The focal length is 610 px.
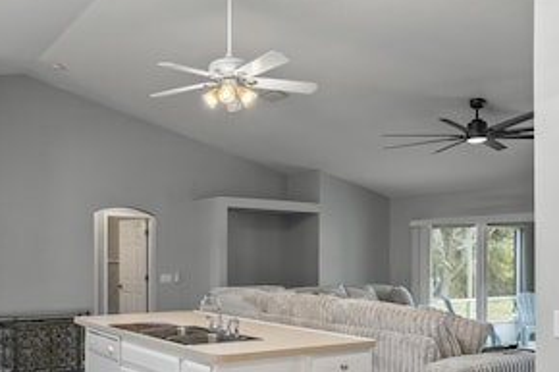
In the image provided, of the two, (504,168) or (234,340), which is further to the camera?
(504,168)

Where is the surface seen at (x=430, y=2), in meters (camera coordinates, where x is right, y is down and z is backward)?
(0.95, -1.17, -4.25)

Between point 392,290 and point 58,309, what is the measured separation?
4586mm

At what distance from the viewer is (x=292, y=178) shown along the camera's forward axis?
30.2 ft

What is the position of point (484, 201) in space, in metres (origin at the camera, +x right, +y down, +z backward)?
(2.58, 0.23, -8.27)

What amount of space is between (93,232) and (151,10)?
10.5 ft

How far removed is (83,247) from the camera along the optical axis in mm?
6935

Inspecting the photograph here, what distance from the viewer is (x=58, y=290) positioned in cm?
667

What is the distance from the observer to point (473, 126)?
539 centimetres

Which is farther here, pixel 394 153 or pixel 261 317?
pixel 394 153

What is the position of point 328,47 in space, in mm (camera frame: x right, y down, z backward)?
(364, -1099, -5119)

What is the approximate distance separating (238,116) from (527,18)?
139 inches

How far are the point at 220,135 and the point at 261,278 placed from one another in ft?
7.18

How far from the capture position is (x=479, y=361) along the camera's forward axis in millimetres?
3890

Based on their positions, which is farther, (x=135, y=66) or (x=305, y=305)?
(x=135, y=66)

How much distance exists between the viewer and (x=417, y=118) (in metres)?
6.40

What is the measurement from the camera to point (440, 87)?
561 cm

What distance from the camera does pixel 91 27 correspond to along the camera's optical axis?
521 centimetres

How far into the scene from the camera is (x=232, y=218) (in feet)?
27.8

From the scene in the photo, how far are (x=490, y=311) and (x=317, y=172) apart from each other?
2.95 meters

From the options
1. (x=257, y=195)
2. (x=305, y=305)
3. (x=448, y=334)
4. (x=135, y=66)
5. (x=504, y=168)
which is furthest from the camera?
(x=257, y=195)

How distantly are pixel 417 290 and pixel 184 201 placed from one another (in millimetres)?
3647

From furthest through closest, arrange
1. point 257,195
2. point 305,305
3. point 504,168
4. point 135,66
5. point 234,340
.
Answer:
point 257,195 → point 504,168 → point 135,66 → point 305,305 → point 234,340
